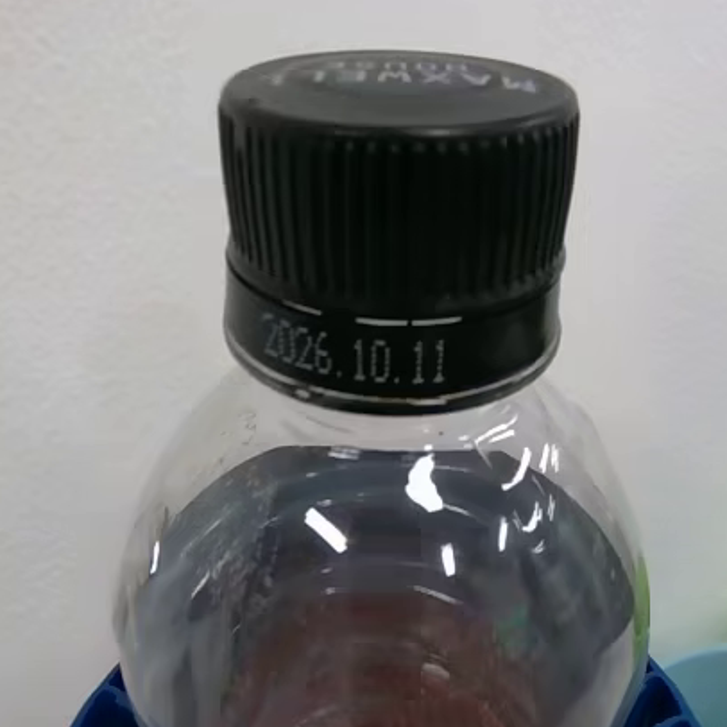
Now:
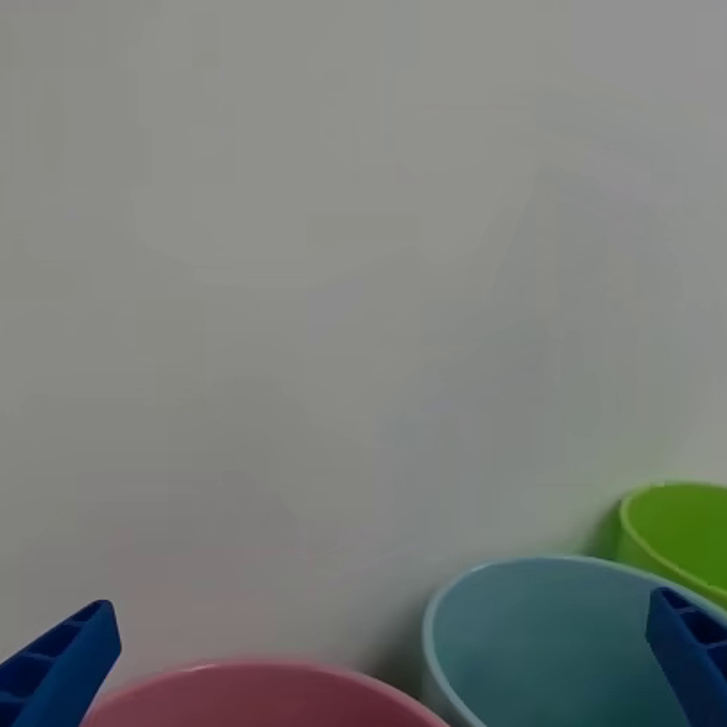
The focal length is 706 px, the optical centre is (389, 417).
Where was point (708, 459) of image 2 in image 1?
out of view
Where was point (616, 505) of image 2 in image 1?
out of view
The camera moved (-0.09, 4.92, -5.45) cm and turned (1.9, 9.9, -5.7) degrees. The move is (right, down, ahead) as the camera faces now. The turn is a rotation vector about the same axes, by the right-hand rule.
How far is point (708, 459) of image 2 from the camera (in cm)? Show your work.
Same point in image 1: out of view, so can't triangulate
Estimated depth ≈ 53.6 cm
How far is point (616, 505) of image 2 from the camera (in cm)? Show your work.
Same point in image 1: out of view, so can't triangulate
Estimated depth ≈ 47.3 cm
